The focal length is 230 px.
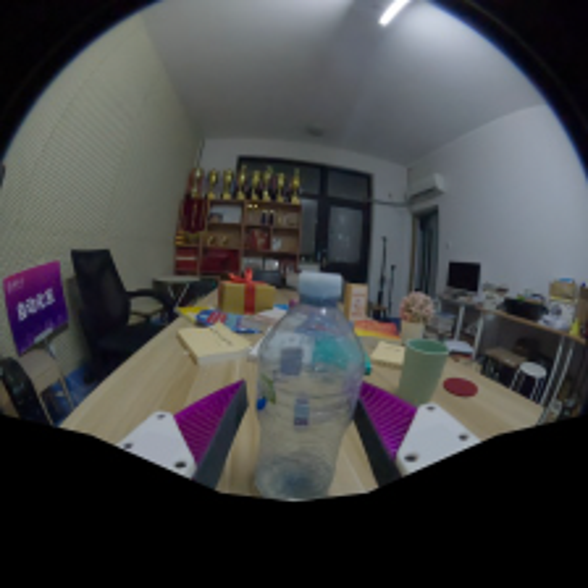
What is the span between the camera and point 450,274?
255.8cm

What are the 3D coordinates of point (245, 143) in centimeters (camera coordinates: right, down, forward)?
(-82.9, -247.9, 314.4)

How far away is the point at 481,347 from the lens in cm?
195.5

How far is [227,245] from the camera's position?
3.18 m

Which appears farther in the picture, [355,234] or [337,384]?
[355,234]

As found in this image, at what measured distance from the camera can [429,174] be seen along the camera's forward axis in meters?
2.93

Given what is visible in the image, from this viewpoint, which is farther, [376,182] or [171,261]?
[376,182]

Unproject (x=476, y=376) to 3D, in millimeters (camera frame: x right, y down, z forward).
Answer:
(442, 205, 394)

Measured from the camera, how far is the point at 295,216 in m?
3.30

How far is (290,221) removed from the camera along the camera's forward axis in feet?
10.81

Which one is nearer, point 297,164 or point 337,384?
point 337,384

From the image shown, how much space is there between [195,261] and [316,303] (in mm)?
3365

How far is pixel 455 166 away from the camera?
7.298 feet

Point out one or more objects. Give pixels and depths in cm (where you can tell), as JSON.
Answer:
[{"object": "green cup", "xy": [423, 368], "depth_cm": 29.4}, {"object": "clear bottle", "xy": [305, 389]}, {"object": "black chair", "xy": [108, 297], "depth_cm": 109.1}, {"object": "red disc", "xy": [463, 387], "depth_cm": 35.3}, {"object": "shelf", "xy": [245, 216], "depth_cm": 308.8}, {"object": "wooden table", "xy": [153, 384], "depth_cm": 30.7}]

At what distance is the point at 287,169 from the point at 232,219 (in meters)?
1.23

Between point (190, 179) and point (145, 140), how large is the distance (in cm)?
153.9

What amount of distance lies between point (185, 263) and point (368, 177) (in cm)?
338.9

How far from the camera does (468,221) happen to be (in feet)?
7.18
